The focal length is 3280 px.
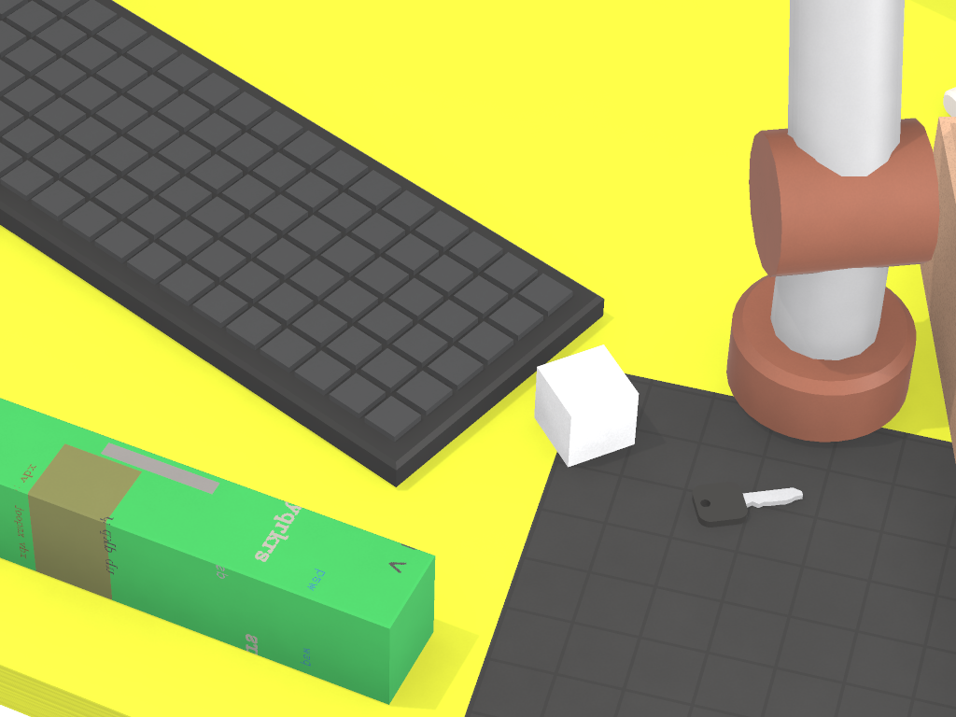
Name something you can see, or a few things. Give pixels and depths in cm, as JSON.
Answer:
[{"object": "key", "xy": [735, 502], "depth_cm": 129.6}, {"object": "cube", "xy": [585, 405], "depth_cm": 129.5}]

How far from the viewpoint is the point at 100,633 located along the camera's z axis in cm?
124.7

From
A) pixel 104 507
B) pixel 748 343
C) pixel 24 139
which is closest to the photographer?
pixel 104 507

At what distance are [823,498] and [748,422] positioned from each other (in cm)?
4.9

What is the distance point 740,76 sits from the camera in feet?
4.868

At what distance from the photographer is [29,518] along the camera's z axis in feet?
4.085

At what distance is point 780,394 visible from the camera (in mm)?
1308

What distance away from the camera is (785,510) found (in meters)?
1.299

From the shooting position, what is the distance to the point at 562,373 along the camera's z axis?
4.287 feet

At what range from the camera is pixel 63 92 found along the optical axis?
1.442 meters

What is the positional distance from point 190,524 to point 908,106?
16.76 inches

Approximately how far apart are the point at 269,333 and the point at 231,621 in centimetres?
15.1

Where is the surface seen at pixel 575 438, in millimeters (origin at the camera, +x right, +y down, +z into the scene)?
(39, 32, 1301)

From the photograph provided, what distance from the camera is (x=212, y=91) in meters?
1.442

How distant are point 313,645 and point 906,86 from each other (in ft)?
1.414

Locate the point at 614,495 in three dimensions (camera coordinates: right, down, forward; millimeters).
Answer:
(54, 54, 1302)

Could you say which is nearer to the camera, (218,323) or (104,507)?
(104,507)

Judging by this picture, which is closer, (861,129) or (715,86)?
(861,129)
